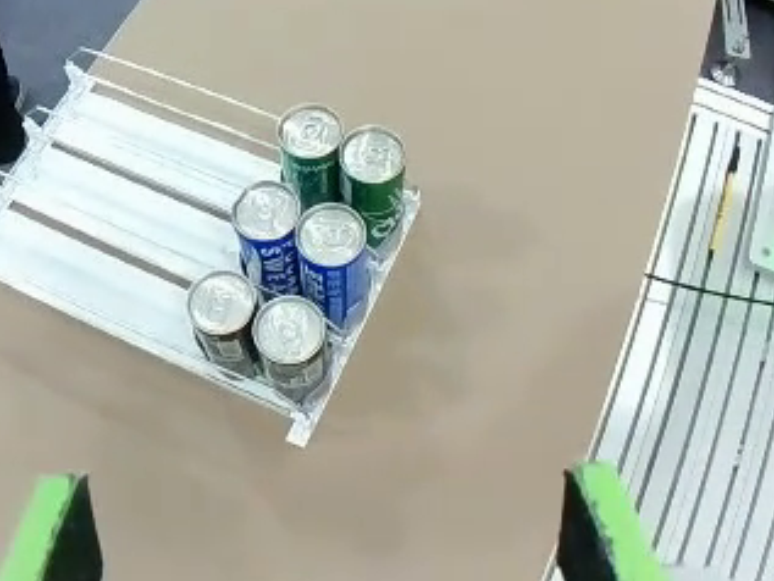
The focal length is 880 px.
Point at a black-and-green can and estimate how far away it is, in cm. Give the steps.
Position in the image: (372, 150)
Edge pixels: (343, 186), (404, 186)
Size in the image = 404 - 343 = 61 px
Actual size: about 4.6 cm
Distance = focal length * actual size / size in the image = 880 * 4.6 / 61 = 66.4 cm
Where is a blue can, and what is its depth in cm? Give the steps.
Position in the image: (335, 259)
Edge pixels: (302, 269), (370, 261)
Size in the image = sqrt((370 - 302)^2 + (269 - 261)^2) = 68 px
Actual size: about 5.0 cm
Distance = focal length * actual size / size in the image = 880 * 5.0 / 68 = 64.7 cm
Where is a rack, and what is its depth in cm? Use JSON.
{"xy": [108, 218], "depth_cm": 80.1}
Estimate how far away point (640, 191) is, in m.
0.81
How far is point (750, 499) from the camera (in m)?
0.79
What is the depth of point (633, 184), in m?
0.81
